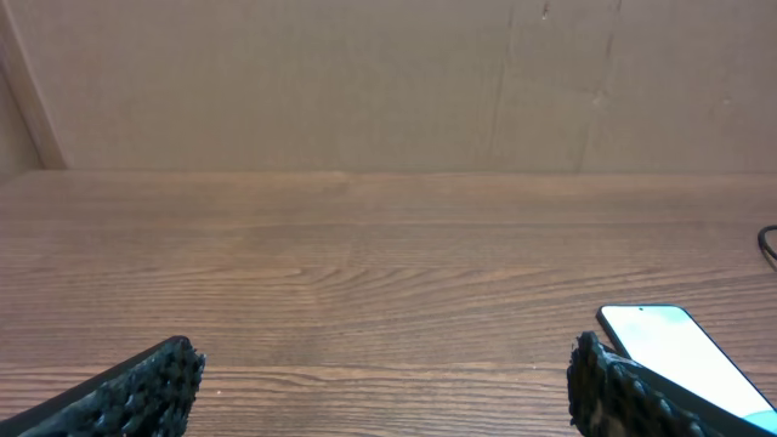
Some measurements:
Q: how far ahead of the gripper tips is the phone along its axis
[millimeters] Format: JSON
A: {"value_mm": 177}
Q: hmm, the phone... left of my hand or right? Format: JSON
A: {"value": "right"}
